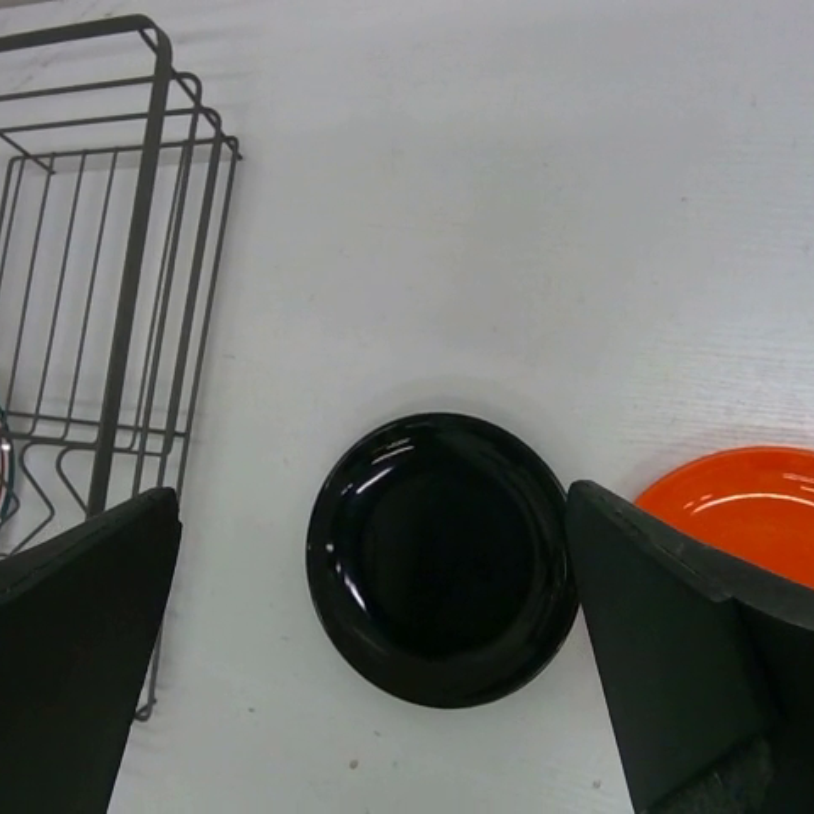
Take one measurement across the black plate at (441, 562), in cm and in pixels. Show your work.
Real size ~ 15.0 cm
Opposite edges: (416, 414), (461, 707)
Size in the image = sqrt((461 - 416)**2 + (707 - 414)**2) = 296 px
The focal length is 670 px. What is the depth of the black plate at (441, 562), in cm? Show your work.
Distance = focal length * real size / size in the image = 670 * 15.0 / 296 = 34.0 cm
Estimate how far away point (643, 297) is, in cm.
33.9
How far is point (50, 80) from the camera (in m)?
0.527
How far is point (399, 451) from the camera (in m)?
0.364
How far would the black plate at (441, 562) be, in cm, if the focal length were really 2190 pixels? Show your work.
Distance = focal length * real size / size in the image = 2190 * 15.0 / 296 = 111.0 cm
